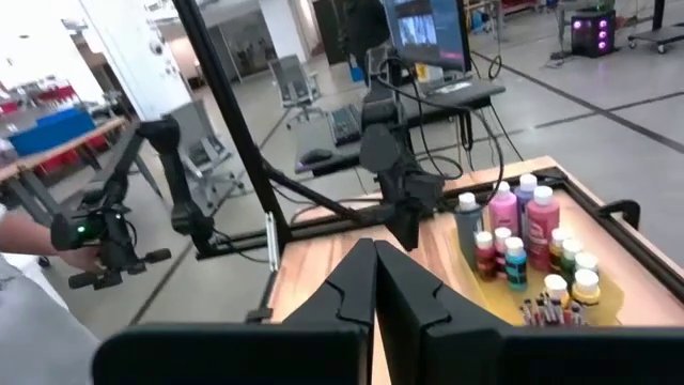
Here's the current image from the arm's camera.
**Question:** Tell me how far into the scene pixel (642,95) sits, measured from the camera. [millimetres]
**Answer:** Depth: 3071 millimetres.

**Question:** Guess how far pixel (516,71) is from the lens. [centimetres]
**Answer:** Close to 464.0 centimetres.

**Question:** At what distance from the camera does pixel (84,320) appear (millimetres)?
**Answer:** Close to 2378 millimetres.

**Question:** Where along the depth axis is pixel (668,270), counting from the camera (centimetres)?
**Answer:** Roughly 56.7 centimetres from the viewpoint.

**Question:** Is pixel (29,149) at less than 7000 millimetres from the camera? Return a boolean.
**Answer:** True

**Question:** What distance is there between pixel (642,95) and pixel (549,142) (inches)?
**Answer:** I'd say 44.8 inches.

